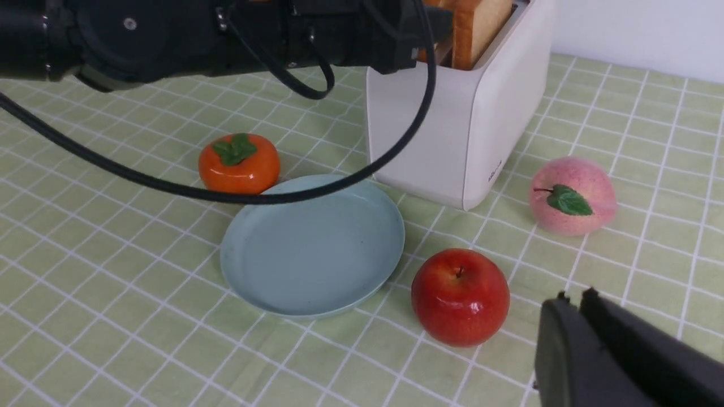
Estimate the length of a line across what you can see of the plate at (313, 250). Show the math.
Actual span ≈ 18.4 cm
Edges: (223, 275), (404, 236)
Span in the image = √((404 - 223)² + (275 - 236)²) = 185 px
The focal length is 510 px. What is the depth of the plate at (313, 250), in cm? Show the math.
Depth = focal length · actual span / span in the image = 510 · 18.4 / 185 = 50.7 cm
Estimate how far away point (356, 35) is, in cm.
34.3
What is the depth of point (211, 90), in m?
0.769
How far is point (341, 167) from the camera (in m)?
0.617
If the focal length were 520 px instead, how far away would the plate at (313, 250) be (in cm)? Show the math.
Depth = focal length · actual span / span in the image = 520 · 18.4 / 185 = 51.7 cm
